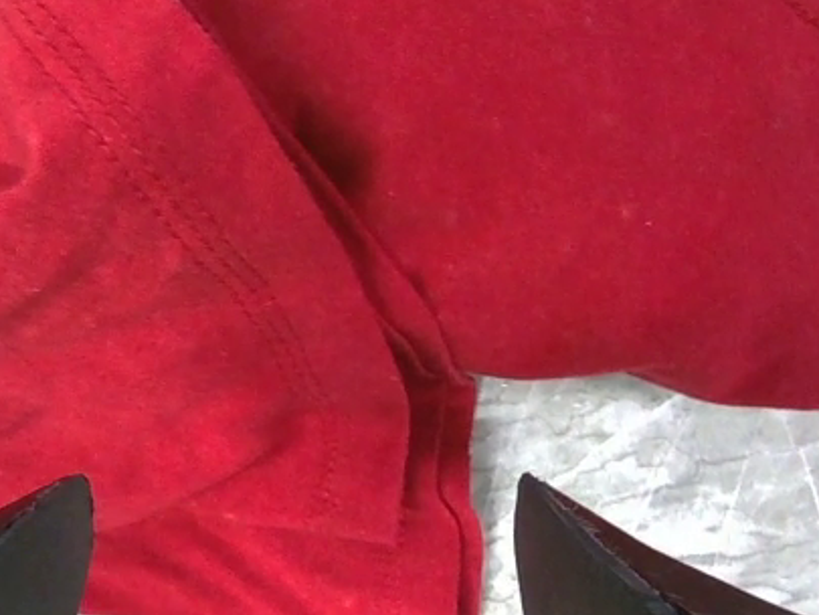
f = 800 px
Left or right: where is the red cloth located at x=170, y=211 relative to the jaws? Left
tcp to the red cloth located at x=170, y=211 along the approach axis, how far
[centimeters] 2.9 centimeters
